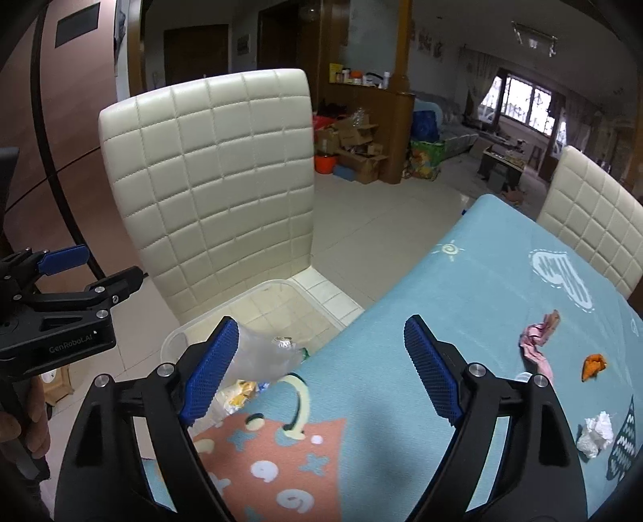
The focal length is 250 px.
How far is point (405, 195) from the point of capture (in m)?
2.03

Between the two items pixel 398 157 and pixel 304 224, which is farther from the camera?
pixel 398 157

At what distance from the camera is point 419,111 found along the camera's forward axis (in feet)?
6.94

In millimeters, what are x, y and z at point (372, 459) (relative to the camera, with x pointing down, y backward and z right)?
(135, -123, 35)

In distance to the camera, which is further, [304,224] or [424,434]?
[304,224]

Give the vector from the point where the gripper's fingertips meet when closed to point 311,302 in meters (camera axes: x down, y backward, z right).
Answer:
(0.037, -0.272, -0.016)

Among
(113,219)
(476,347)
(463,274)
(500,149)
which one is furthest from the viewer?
(500,149)

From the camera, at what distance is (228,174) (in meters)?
0.40

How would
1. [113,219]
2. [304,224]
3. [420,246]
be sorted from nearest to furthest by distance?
[304,224] < [113,219] < [420,246]

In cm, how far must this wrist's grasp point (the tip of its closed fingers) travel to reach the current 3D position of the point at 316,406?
7.3

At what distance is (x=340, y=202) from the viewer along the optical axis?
6.121ft

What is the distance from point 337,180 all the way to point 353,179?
0.15m

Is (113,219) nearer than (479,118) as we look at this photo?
Yes

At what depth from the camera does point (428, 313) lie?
217mm

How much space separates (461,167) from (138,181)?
3529mm

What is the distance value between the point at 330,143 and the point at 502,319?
2.17m

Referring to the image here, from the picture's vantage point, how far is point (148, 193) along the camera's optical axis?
0.32m

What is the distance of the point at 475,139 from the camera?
11.324 feet

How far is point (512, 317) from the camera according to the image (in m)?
0.21

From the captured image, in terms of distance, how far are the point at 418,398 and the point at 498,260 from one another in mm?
236

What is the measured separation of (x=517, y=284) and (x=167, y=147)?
1.773ft

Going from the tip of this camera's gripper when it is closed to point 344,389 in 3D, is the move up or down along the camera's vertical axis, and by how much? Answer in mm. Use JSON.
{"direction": "down", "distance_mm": 61}

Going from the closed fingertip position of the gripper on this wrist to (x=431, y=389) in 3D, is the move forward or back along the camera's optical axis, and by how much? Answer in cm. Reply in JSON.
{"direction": "back", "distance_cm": 4.9}

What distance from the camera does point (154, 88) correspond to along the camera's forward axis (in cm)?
224.6

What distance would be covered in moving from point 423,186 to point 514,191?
1.34 metres

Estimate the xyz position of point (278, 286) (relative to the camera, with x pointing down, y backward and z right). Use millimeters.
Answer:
(52, -437, -76)

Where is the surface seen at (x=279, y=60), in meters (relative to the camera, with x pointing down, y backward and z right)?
(-2.649, -2.514, -0.558)
